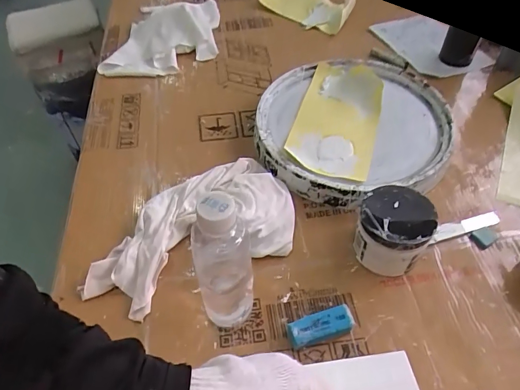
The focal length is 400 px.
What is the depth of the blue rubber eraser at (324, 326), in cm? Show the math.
Endpoints: (288, 337), (352, 316)
True size ≈ 7.3 cm
Apparent size = √((352 - 288)² + (337 - 316)²) = 67 px
Distance from the camera = focal length × true size / apparent size = 400 × 7.3 / 67 = 43.6 cm
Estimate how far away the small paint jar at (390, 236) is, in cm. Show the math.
Endpoints: (395, 185), (395, 276)
True size ≈ 10.8 cm
Apparent size = 276 - 185 = 91 px
Distance from the camera = focal length × true size / apparent size = 400 × 10.8 / 91 = 47.5 cm
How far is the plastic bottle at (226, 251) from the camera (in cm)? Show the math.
Endpoints: (214, 191), (228, 327)
True size ≈ 13.0 cm
Apparent size = √((228 - 214)² + (327 - 191)²) = 137 px
Distance from the camera = focal length × true size / apparent size = 400 × 13.0 / 137 = 38.0 cm
